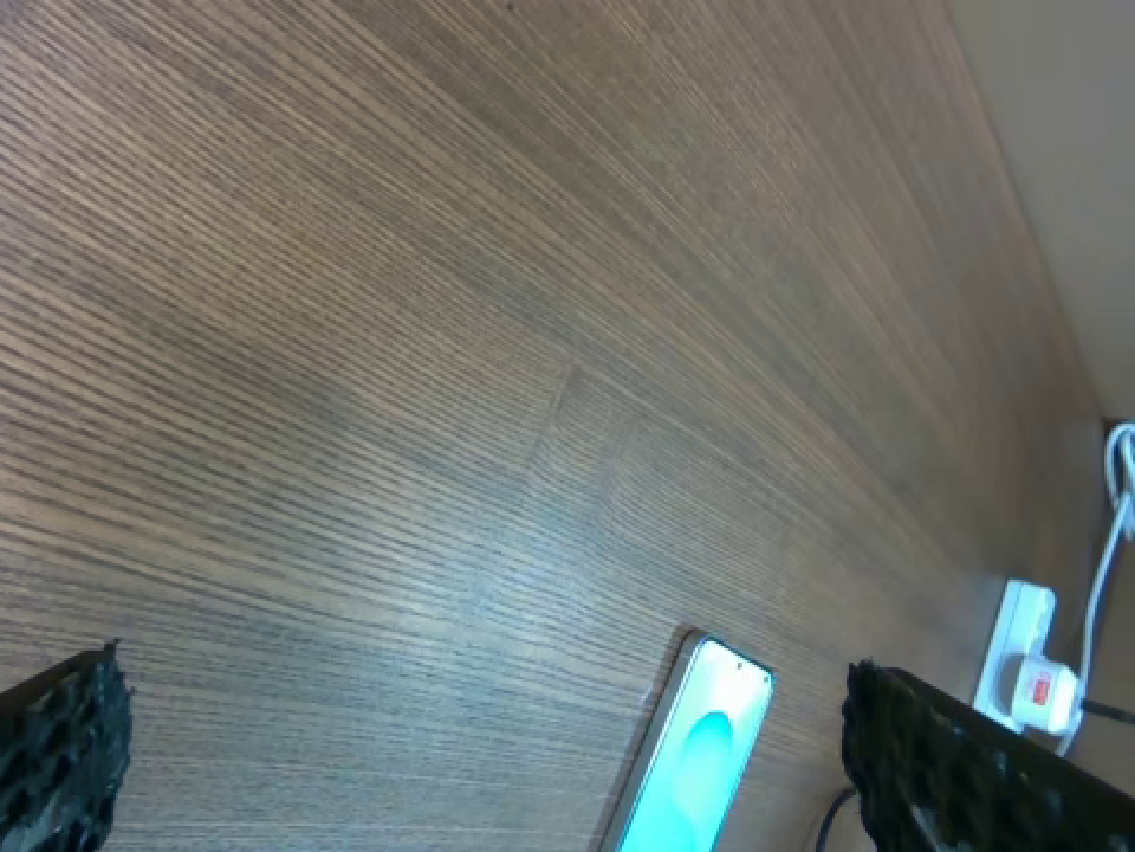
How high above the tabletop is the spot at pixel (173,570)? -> Around 0 millimetres
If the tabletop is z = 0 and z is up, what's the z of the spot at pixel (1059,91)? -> Around 38 millimetres
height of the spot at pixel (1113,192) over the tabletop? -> Around 49 millimetres
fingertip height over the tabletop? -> Around 105 millimetres
